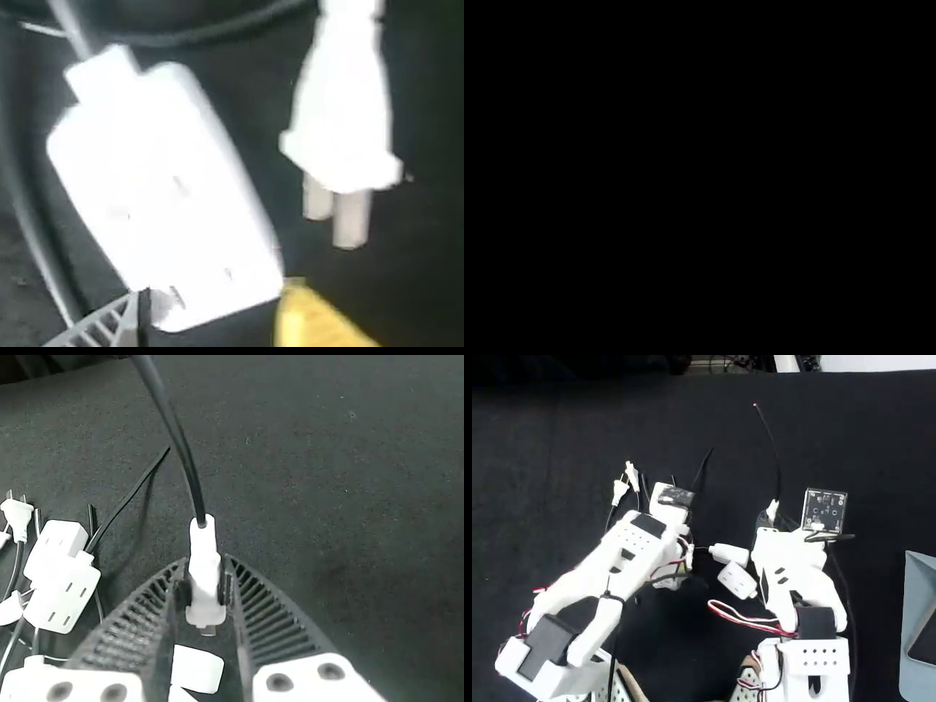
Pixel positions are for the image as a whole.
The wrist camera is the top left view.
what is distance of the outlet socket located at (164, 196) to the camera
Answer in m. 0.115 m.
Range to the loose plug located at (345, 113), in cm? 10.3 cm.
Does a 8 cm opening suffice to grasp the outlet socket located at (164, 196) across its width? Yes.
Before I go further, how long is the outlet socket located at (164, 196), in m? 0.059 m.
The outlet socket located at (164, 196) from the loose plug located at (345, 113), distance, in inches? 1.5 in.
